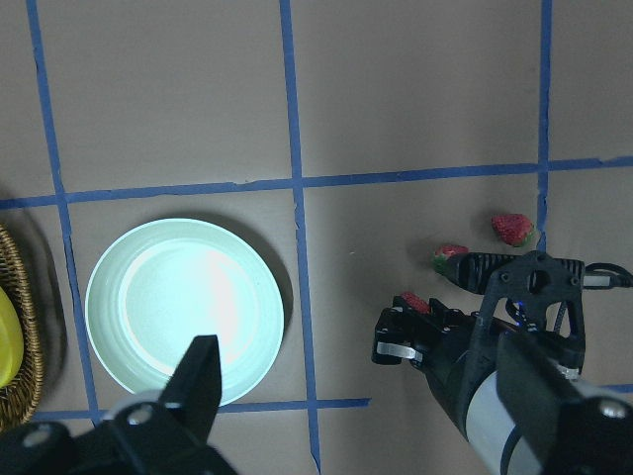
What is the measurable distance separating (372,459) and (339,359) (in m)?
0.118

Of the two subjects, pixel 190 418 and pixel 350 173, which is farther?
pixel 350 173

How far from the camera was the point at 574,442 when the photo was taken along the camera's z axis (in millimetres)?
80

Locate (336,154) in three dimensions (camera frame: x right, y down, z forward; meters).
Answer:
(0.012, -0.079, 0.447)

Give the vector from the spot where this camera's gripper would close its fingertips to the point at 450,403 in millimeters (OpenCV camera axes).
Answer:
(59, 55, 100)

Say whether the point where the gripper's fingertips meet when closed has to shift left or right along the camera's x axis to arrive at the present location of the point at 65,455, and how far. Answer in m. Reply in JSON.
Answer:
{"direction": "left", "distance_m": 0.064}

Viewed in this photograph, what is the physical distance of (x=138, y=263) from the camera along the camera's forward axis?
461mm

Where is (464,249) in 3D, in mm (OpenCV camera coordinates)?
(134, 13, 445)

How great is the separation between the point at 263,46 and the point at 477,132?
0.715ft

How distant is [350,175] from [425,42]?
0.464ft

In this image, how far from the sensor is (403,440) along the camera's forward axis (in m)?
0.490

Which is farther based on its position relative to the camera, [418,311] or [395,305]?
[395,305]

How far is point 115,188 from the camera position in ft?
1.501

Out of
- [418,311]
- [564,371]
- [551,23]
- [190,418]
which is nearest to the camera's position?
[190,418]

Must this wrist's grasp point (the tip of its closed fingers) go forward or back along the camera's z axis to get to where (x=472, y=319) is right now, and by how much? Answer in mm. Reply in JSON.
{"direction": "forward", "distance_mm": 144}

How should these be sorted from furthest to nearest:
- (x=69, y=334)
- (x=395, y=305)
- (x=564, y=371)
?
(x=69, y=334) → (x=395, y=305) → (x=564, y=371)

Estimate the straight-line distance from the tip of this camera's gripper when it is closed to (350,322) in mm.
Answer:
317

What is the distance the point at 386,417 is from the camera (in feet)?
1.595

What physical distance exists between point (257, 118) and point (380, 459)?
1.237ft

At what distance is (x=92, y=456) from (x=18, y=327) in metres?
0.447

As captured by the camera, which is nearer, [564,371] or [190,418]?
[190,418]

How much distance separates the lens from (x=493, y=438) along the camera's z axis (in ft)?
0.713

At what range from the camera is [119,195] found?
459mm

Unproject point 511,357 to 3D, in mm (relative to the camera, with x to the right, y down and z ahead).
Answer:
(54, 35, 133)

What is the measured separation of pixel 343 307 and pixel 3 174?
36.4 centimetres

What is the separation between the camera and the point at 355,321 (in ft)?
1.548

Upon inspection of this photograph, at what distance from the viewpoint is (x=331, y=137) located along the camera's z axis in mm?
445
